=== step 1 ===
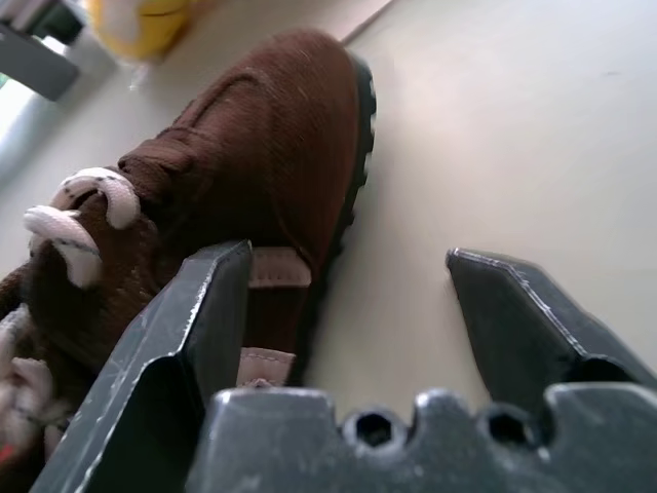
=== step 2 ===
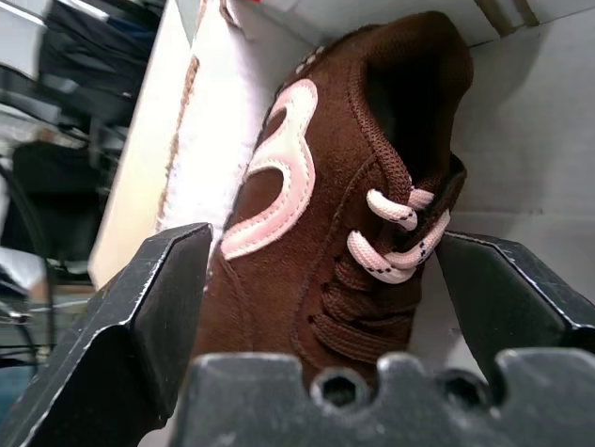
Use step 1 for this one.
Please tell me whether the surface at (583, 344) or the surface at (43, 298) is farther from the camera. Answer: surface at (43, 298)
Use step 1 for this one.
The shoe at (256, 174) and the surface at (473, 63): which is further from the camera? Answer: surface at (473, 63)
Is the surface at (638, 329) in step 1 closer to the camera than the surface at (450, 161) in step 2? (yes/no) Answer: Yes.
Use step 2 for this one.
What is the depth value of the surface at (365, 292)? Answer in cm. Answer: 9.9
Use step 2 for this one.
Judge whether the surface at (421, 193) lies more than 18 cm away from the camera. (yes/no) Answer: No.
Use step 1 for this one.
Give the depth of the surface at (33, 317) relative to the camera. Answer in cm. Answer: 9.7
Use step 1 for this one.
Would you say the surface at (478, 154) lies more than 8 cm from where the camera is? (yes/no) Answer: Yes.
